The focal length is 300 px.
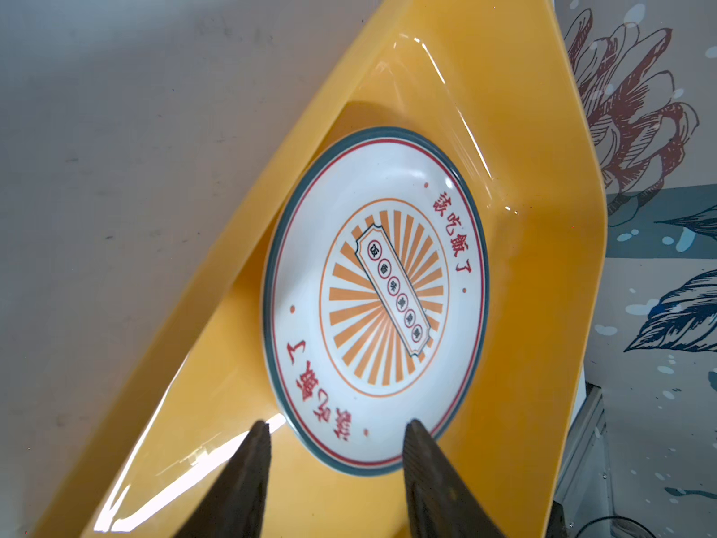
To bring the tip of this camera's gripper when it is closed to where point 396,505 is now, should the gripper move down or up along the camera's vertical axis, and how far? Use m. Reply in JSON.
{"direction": "down", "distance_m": 0.105}

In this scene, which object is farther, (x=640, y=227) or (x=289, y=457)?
(x=640, y=227)

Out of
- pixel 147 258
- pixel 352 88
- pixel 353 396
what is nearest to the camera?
pixel 352 88

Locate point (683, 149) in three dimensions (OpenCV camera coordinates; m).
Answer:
(0.370, -0.129, 0.374)

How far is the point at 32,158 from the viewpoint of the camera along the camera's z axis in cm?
9.2

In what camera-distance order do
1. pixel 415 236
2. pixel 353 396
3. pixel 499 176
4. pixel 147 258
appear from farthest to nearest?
pixel 499 176
pixel 415 236
pixel 353 396
pixel 147 258

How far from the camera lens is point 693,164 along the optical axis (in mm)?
373

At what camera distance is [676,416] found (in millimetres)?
477

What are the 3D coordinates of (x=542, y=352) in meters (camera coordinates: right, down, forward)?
(0.137, 0.058, 0.240)

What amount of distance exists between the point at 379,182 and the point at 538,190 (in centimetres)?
16.3

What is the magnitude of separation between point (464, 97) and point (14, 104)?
24.0cm

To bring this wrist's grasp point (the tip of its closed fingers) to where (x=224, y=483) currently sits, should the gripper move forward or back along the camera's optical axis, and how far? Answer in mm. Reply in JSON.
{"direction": "back", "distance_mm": 28}

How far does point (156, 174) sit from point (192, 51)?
52mm

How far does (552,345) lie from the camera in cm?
23.9

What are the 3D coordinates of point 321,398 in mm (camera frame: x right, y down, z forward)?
(-19, 60, 151)

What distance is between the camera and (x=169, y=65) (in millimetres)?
116

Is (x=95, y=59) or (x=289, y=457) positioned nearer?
(x=95, y=59)

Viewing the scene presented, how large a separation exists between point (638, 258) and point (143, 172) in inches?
22.39

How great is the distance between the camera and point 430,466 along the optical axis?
77 mm

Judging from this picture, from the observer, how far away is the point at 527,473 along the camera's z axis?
20.7cm

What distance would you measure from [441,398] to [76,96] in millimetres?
237

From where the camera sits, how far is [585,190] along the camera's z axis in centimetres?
24.5

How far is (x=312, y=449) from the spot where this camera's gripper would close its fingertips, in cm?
5.5

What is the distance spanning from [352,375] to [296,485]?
0.203 ft

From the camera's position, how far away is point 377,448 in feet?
0.562

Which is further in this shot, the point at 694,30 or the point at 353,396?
the point at 694,30

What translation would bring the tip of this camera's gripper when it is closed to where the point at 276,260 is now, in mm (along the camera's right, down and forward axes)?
(-28, -52, 31)
